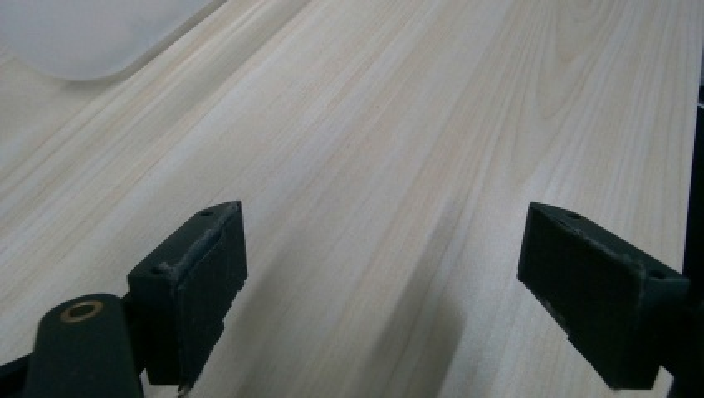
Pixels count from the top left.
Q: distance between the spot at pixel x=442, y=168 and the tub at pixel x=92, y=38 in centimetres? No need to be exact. 15 centimetres
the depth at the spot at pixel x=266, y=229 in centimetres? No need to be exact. 12 centimetres
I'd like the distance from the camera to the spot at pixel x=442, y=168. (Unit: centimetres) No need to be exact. 14 centimetres
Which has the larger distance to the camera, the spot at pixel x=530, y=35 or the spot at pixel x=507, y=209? The spot at pixel x=530, y=35
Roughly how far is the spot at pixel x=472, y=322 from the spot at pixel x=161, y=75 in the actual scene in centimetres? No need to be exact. 15 centimetres
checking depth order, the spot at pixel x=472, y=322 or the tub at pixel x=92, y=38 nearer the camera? The spot at pixel x=472, y=322
